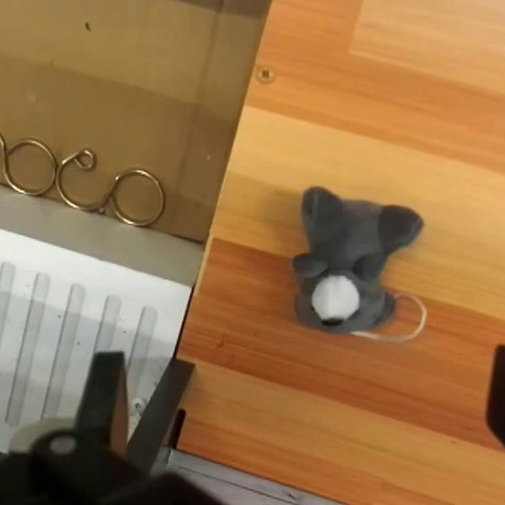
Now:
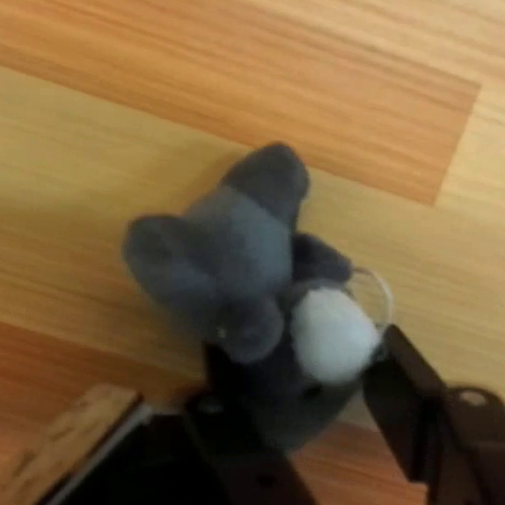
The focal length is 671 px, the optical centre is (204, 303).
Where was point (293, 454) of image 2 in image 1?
on the gripper
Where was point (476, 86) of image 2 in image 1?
out of view
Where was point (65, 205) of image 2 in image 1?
out of view
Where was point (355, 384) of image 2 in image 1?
on the gripper
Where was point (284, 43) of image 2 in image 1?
out of view
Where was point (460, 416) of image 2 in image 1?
on the gripper
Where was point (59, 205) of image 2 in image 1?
out of view
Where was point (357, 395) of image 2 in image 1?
on the gripper
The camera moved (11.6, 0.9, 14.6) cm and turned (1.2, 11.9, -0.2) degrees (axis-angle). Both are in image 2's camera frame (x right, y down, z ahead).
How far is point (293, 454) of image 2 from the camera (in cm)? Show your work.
Match in image 1: it moves with the camera, so can't triangulate
Depth by eye: about 10.2 cm
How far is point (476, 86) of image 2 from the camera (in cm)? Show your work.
Match in image 1: out of view, so can't triangulate
Depth by eye: about 15.7 cm
